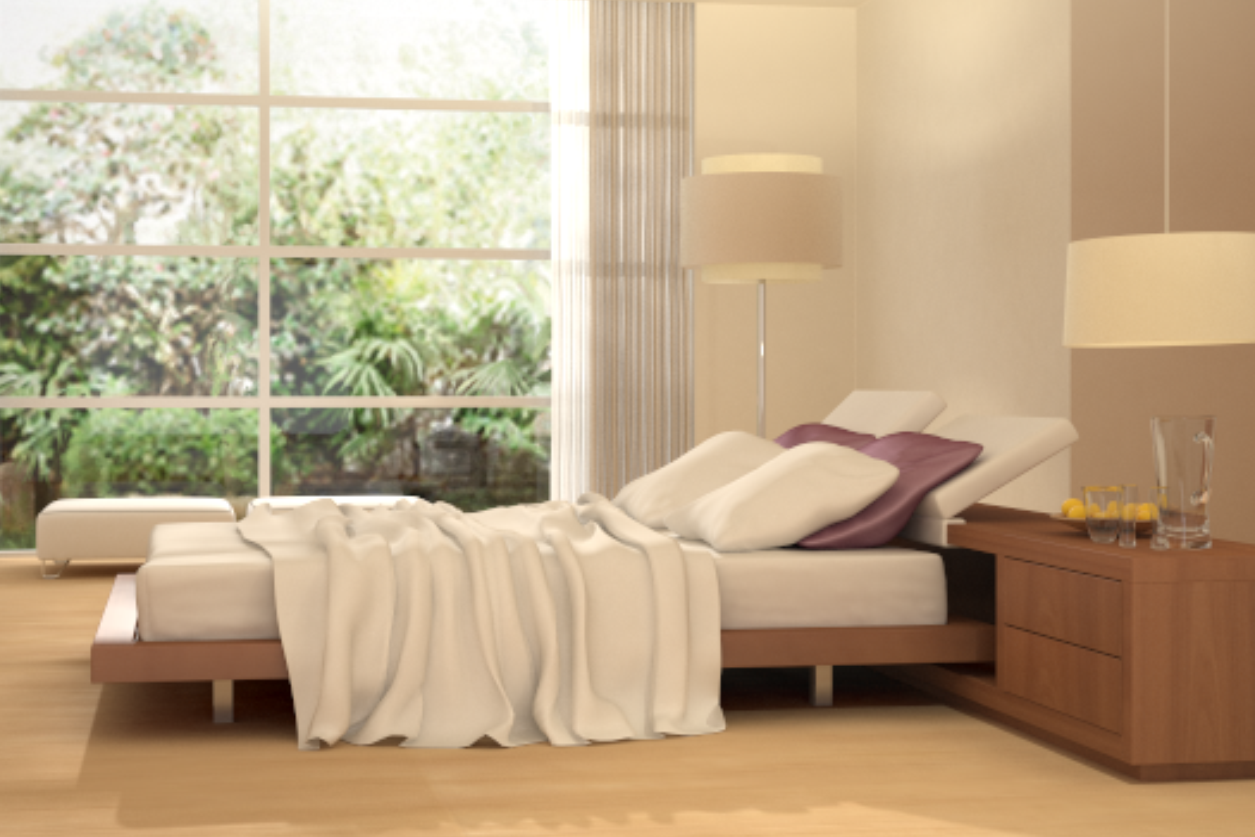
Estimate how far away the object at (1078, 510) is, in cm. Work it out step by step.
Edge pixels: (1058, 510), (1154, 511)
True span ≈ 25.9 cm
Apparent span = sqrt((1154 - 1058)^2 + (511 - 510)^2) = 96 px
Focal length ≈ 2120 px
Distance = focal length * true span / apparent span = 2120 * 25.9 / 96 = 572.0 cm
